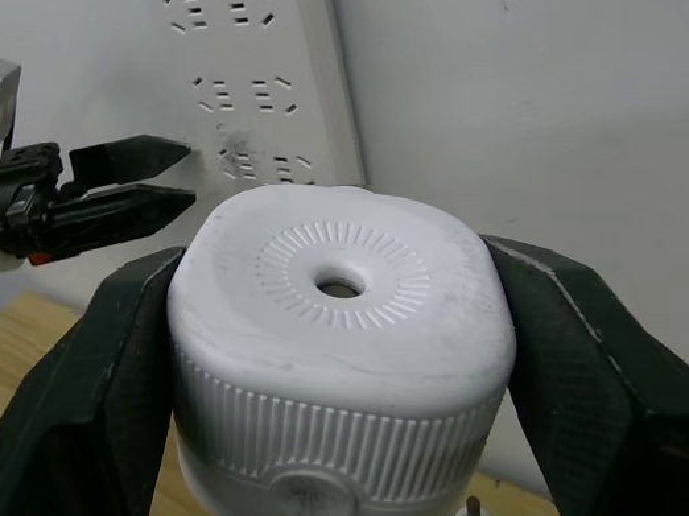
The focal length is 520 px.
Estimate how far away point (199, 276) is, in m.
0.083
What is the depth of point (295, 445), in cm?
6.9
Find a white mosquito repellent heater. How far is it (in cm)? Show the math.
Position in the image: (343, 334)
Opposite edges: (174, 354), (514, 354)
Size in the image = 514 - 174 = 340 px
Physical size ≈ 4.9 cm
Depth = focal length · physical size / size in the image = 520 · 4.9 / 340 = 7.5 cm
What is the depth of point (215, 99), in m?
0.258
